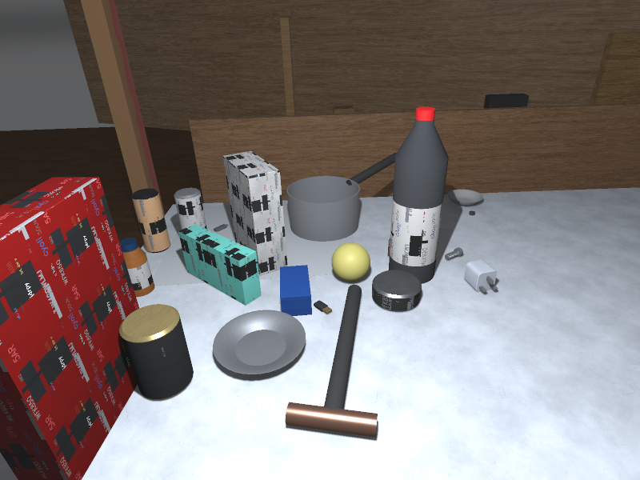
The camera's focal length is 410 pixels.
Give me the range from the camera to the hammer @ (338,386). 53.3 centimeters
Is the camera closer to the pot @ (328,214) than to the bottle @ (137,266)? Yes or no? no
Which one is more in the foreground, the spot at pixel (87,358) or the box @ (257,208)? the spot at pixel (87,358)
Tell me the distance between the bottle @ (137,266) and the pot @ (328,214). 39.3 centimeters
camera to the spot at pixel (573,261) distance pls 82.1 centimeters
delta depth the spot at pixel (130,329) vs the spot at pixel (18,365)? 14.3 centimeters
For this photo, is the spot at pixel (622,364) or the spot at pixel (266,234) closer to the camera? the spot at pixel (622,364)
